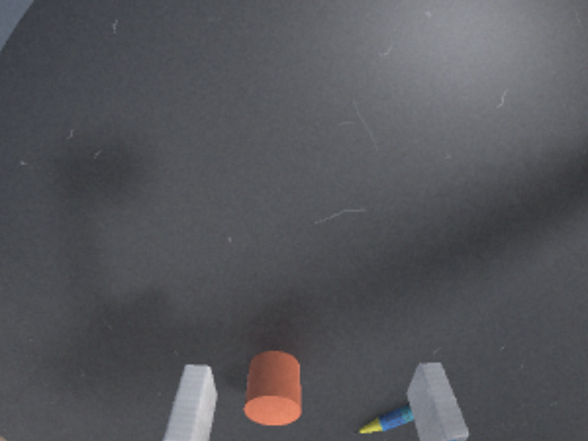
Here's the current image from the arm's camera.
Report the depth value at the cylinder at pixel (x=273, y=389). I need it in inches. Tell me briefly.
The cylinder at pixel (x=273, y=389) sits about 7.1 in away.
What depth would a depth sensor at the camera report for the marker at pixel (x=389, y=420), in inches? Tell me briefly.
9.2 in from the camera.
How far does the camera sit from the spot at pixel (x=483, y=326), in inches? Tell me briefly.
8.1 in or so.
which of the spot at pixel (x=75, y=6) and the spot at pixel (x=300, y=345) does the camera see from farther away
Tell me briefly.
The spot at pixel (x=300, y=345) lies farther out.
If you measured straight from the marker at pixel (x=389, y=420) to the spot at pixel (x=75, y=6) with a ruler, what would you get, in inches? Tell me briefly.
Roughly 14.0 in in a straight line.
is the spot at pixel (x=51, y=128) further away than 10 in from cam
Nope.
